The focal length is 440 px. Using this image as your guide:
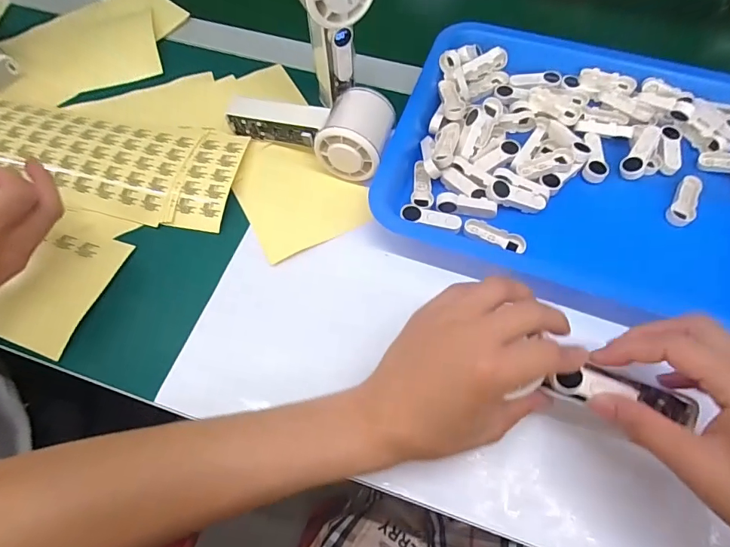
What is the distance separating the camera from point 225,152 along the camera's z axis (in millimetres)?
397

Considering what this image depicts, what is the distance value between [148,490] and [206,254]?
0.20 m

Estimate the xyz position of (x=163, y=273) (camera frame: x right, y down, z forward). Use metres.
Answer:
(-0.164, 0.000, 0.356)

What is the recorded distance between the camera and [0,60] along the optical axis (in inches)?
17.03

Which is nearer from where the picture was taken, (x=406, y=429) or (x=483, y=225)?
(x=406, y=429)

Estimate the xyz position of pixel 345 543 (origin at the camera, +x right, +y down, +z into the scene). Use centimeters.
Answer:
(-1.8, 24.5, 39.8)

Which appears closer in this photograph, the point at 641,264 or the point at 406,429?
the point at 406,429

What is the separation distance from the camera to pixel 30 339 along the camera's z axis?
0.33m

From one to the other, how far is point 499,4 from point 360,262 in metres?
1.08

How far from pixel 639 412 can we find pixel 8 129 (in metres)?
0.55

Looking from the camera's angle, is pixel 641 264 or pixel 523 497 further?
pixel 641 264

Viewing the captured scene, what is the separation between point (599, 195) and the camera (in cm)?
38.8

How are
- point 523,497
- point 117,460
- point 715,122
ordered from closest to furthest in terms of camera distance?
point 117,460 → point 523,497 → point 715,122

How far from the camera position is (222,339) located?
0.34 metres

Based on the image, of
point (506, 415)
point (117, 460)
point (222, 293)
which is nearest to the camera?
point (117, 460)

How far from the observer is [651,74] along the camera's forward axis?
1.352 feet

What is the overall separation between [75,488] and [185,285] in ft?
0.58

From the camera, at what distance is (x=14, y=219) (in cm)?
29.2

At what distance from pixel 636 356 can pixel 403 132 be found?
0.25m

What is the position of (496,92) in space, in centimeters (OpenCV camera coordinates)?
(12.8, -17.6, 42.7)

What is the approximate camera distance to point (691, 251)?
369mm

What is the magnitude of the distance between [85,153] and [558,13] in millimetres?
1154

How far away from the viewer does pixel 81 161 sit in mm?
388
